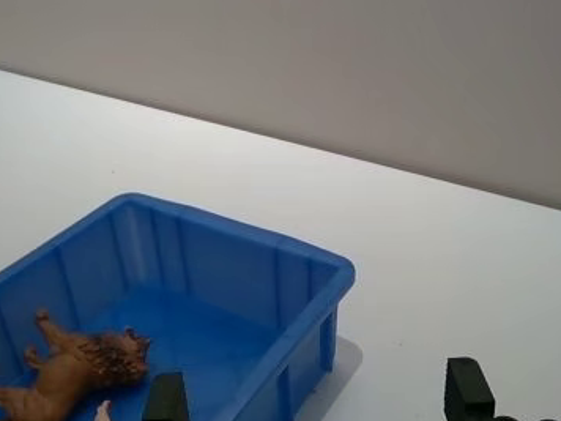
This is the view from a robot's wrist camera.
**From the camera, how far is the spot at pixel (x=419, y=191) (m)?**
0.554 m

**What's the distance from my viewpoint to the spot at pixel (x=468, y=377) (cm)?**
16.0 cm

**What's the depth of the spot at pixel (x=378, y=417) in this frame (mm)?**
353 mm

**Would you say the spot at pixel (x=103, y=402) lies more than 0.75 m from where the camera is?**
nope

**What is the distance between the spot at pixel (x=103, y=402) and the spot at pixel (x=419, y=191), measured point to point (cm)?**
32.5 cm

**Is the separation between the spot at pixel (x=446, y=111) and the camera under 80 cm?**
yep

